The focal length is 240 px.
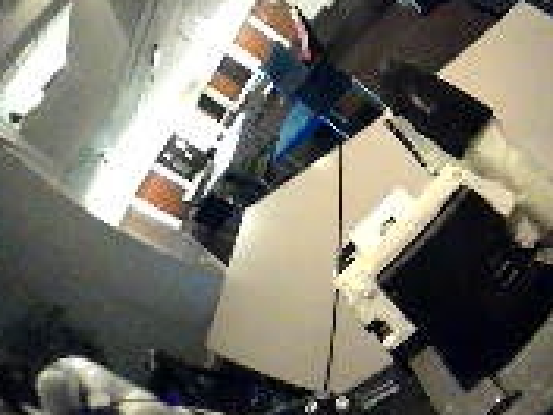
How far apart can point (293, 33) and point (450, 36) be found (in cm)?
385.6

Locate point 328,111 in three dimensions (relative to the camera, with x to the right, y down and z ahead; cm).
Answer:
(46.0, -81.6, 192.5)

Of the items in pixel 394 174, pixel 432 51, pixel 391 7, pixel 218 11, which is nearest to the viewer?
pixel 394 174

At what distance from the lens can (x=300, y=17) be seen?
3.514 metres

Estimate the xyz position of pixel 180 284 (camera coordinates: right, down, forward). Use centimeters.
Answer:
(-84.1, 72.2, 208.5)

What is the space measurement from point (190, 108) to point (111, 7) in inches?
118.10

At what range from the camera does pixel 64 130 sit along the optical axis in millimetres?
2940

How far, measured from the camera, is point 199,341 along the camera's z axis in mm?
2127

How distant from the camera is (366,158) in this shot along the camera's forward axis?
0.777 meters

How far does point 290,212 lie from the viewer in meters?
1.074

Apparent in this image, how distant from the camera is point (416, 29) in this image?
193.4 cm

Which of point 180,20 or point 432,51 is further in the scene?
point 180,20

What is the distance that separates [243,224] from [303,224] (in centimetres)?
64.8

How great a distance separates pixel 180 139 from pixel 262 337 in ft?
17.650

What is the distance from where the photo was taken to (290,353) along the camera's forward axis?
682 mm

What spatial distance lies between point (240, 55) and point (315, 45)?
5.773 feet

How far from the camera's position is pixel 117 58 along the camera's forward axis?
2.704m

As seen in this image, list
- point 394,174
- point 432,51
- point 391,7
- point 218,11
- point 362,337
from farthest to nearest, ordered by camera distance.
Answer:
point 218,11, point 391,7, point 432,51, point 394,174, point 362,337

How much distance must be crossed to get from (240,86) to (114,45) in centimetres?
292.3

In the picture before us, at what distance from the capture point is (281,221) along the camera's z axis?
3.660 feet

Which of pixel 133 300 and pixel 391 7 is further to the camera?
pixel 391 7

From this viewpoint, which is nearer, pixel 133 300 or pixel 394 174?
pixel 394 174

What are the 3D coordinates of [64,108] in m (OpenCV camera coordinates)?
(-3.611, -1.391, 2.903)
